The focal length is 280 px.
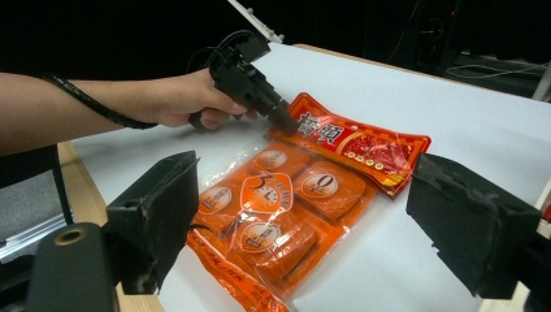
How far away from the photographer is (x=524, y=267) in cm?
6.3

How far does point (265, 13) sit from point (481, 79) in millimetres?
1318

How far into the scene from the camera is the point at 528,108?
369 millimetres

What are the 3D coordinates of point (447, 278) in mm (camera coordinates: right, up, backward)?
(132, -94, -214)

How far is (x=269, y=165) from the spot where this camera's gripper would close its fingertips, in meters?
0.209

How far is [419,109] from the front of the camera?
1.313ft

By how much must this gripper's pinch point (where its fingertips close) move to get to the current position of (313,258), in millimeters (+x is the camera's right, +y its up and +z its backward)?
(24, -81, -128)

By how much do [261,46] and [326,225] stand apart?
21.6 cm

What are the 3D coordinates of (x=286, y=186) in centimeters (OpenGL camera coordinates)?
(1.2, -3.2, -28.8)

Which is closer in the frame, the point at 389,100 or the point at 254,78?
the point at 254,78

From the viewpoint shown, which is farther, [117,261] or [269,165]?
[269,165]

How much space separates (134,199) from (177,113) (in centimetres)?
33.0

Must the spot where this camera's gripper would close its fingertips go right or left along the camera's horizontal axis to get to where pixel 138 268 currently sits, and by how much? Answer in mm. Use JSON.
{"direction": "left", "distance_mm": 41}

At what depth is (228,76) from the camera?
0.340m

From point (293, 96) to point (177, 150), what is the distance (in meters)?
0.208

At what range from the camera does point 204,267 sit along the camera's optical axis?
230 mm

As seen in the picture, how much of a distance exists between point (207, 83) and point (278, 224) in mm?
205

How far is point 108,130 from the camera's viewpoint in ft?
1.216

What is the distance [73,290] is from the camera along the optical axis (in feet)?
0.151

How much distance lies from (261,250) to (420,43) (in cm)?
171.5

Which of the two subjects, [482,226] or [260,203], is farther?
[260,203]

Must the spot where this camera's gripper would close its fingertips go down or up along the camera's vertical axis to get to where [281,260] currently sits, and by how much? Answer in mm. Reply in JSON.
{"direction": "down", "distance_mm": 80}

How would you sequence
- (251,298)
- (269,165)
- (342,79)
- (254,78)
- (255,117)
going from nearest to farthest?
(251,298), (269,165), (254,78), (255,117), (342,79)

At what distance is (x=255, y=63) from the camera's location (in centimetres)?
61.9

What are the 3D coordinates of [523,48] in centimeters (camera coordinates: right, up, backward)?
(149.7, 64.4, -169.4)

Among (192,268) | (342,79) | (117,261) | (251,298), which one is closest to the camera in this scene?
(117,261)

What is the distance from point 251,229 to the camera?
0.830 ft
